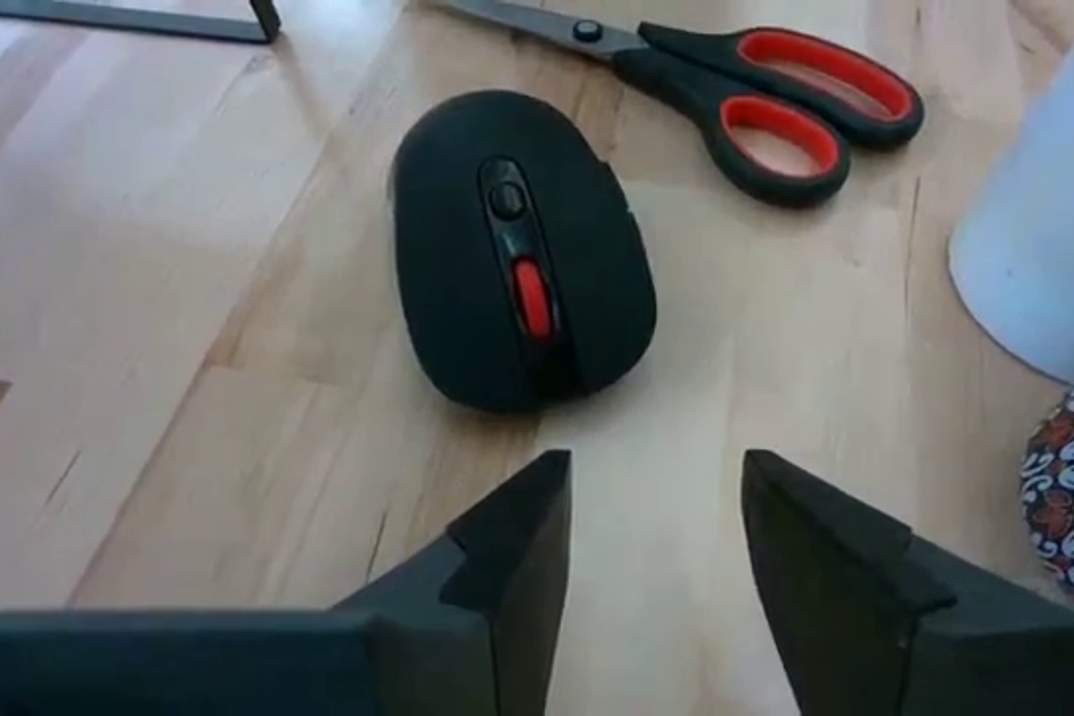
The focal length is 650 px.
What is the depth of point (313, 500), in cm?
15.3
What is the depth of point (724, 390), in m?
0.17
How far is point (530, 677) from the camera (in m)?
0.07
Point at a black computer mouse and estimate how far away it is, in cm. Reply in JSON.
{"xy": [520, 251], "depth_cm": 14.8}
